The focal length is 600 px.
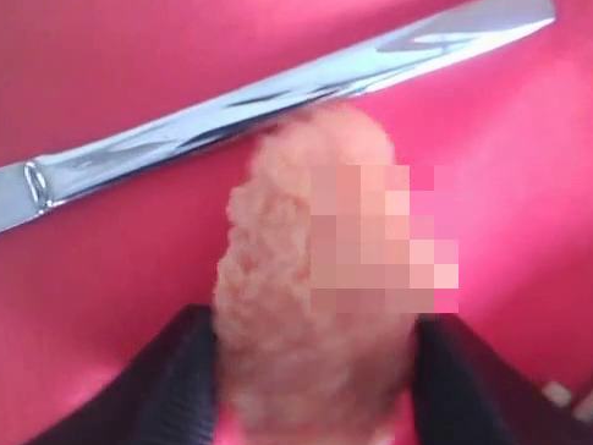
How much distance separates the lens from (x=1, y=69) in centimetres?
12.4

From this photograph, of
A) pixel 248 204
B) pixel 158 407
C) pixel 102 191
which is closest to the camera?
pixel 158 407

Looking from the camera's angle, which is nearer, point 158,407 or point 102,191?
point 158,407

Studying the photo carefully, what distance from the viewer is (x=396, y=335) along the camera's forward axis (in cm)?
10.4

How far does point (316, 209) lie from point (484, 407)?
40mm

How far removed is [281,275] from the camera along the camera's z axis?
0.331 feet

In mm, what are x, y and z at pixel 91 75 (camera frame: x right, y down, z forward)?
(-42, -30, 123)

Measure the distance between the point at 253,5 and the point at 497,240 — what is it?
0.227 feet

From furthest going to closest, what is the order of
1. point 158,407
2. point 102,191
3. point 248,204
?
point 102,191, point 248,204, point 158,407

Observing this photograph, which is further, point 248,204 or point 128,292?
point 128,292

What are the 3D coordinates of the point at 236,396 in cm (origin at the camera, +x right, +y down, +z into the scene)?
(-1.0, 3.0, 10.7)

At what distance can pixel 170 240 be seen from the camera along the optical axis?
12.7cm

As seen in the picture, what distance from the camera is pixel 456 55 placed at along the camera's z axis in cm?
12.2

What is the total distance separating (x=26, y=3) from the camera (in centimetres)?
12.2

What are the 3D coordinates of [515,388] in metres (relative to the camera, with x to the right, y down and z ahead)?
(0.031, 0.023, 0.087)

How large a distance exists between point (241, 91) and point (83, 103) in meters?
0.032

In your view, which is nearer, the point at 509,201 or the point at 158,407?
the point at 158,407

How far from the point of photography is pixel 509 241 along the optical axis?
123mm

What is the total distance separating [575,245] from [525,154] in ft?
0.068

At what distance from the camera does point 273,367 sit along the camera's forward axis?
102 mm

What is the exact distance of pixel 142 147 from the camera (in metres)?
0.124
